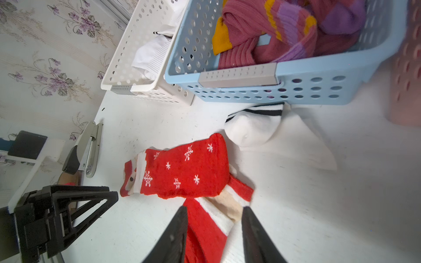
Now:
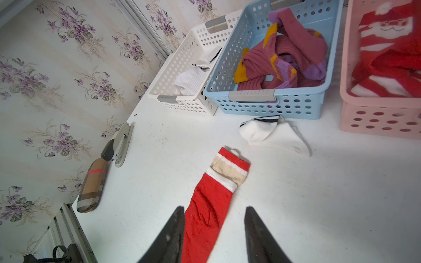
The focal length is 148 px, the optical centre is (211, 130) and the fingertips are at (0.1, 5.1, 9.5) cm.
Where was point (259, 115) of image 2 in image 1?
[253, 102]
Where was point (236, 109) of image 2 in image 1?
[219, 96]
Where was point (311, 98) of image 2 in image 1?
[343, 75]
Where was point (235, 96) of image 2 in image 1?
[209, 81]
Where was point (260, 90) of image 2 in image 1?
[250, 67]
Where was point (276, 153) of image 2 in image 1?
[281, 163]
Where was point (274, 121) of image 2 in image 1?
[277, 115]
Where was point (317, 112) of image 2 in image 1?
[349, 94]
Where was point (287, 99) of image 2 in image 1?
[298, 78]
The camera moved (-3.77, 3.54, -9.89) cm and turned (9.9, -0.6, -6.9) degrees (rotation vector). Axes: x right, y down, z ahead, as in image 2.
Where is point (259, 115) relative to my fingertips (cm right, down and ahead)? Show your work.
In image 1: (253, 102)
Lens distortion: small
Corrected for the turn = (253, 102) rotated by (-9.9, 0.6, 6.9) degrees = (256, 133)
Parallax in y = 133 - 115 = 18 px
Pixels from centre = 133 - 130 = 3 px
Depth = (focal length × move down - pixels from centre × move ahead) / parallax = (148 × 3.54 - 3 × (-9.89)) / 18 = (523.92 - (-29.67)) / 18 = 553.59 / 18 = 30.8 cm
Right of the camera ≈ 10.1 cm
Down from the camera ≈ -3.0 cm
Offset = (right, down, depth) - fingertips = (10.1, -3.0, 30.8) - (0.1, 5.1, 9.5) = (10.0, -8.1, 21.3) cm
Is that point where the fingertips would close? no
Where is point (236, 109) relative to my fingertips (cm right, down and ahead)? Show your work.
In image 1: (219, 96)
Lens distortion: small
Corrected for the turn = (219, 96) rotated by (-9.9, 0.6, 6.9) degrees = (223, 123)
Parallax in y = 123 - 109 = 14 px
Pixels from centre = 123 - 130 = -7 px
Depth = (focal length × move down - pixels from centre × move ahead) / parallax = (148 × 3.54 - (-7) × (-9.89)) / 14 = (523.92 - 69.23) / 14 = 454.69 / 14 = 32.5 cm
Right of the camera ≈ 5.6 cm
Down from the camera ≈ -4.4 cm
Offset = (right, down, depth) - fingertips = (5.6, -4.4, 32.5) - (0.1, 5.1, 9.5) = (5.5, -9.5, 23.0) cm
Is that point where the fingertips would close? no
